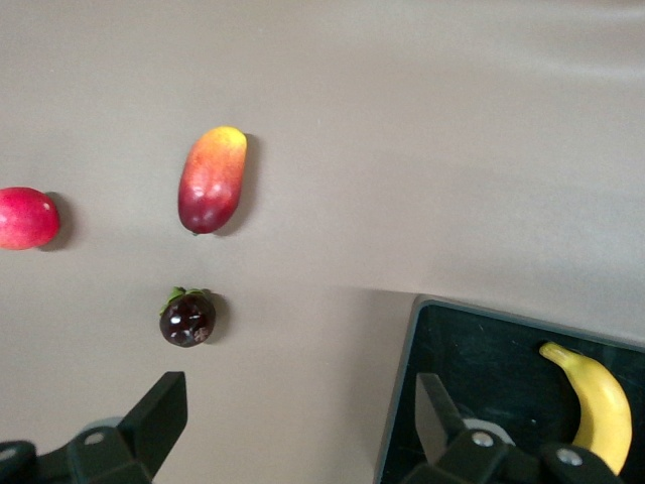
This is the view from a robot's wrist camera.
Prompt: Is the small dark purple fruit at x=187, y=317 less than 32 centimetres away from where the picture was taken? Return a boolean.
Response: False

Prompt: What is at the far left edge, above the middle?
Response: A round pinkish-red fruit

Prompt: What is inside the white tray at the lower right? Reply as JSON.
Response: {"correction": "the tray is dark, not white", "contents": "banana"}

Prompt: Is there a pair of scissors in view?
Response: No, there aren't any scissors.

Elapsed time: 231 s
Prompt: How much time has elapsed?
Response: 231 seconds have elapsed.

